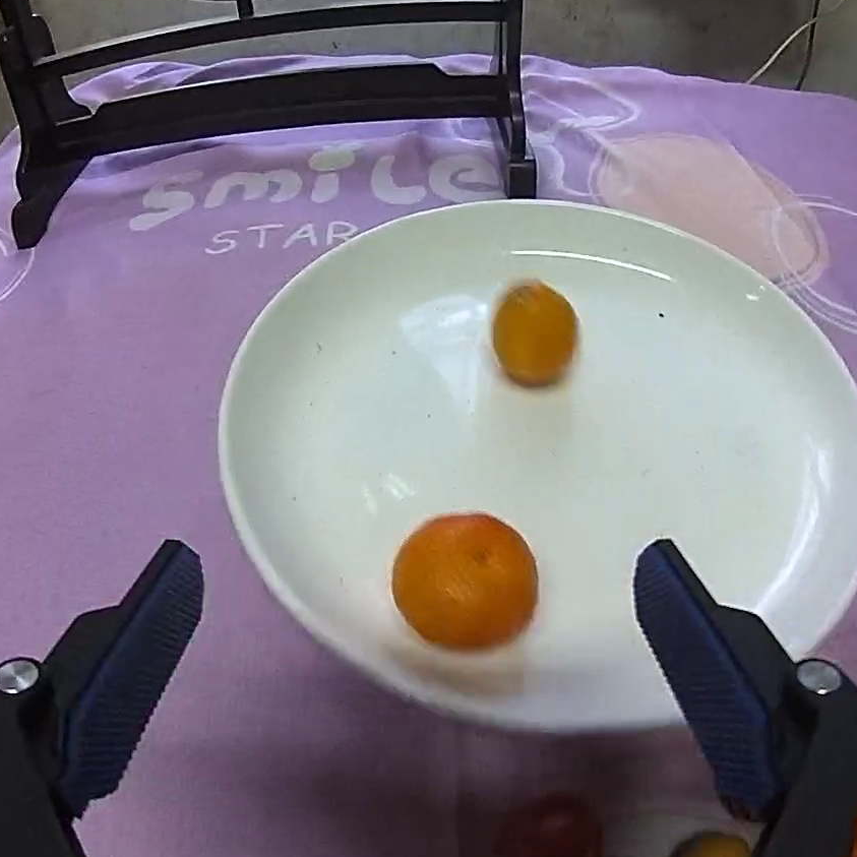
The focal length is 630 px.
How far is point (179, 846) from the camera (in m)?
0.15
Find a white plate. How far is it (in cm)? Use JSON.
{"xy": [706, 420], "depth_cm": 24.7}
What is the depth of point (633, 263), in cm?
30.0
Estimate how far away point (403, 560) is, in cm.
17.3
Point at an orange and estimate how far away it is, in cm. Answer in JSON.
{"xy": [463, 576], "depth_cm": 16.8}
